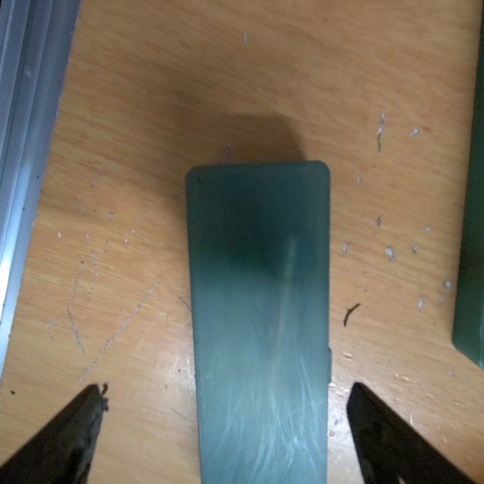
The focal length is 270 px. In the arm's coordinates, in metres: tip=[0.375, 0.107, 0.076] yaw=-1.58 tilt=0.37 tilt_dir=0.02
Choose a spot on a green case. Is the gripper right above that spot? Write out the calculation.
Green case: at (272, 358)
Where the gripper would land: (219, 320)
Gap right in the picture ≈ 0.024 m
Gap up in the picture ≈ 0.001 m
Picture right, in the arm's axes = (cos(yaw), sin(yaw)) = (cos(-1.58), sin(-1.58)) = (-0.009, -1.000)
Picture up, in the arm's axes = (-sin(yaw), cos(yaw)) = (1.000, -0.009)
Move = gap right · picture right + gap up · picture up = 0.024 · (-0.009, -1.000) + 0.001 · (1.000, -0.009) = (0.001, -0.024) m
Target = tip + move = (0.375, 0.107) + (0.001, -0.024) = (0.376, 0.083) m
Distance to move = √(0.001² + (-0.024)²) = 0.024 m
Lined up (within 0.02 m)? 0.024 ≥ 0.02, so no
